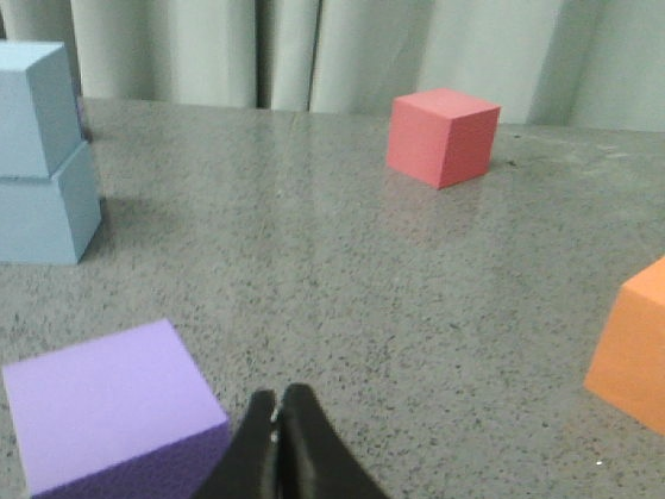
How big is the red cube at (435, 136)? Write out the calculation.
Actual span ≈ 8.4 cm
Opposite edges: (390, 127), (491, 148)
Span in pixels = sqrt((491 - 390)^2 + (148 - 127)^2) = 103 px
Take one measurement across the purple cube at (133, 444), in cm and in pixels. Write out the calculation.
Actual span ≈ 6.0 cm
Opposite edges: (27, 475), (226, 417)
Span in pixels = sqrt((226 - 27)^2 + (475 - 417)^2) = 207 px
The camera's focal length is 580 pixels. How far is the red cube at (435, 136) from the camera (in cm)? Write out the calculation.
Depth = focal length * actual span / span in pixels = 580 * 8.4 / 103 = 47.3 cm
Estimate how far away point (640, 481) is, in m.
0.247
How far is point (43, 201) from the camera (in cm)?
34.7
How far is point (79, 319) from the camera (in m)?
0.327
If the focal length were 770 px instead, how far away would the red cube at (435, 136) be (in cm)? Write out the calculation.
Depth = focal length * actual span / span in pixels = 770 * 8.4 / 103 = 62.8 cm
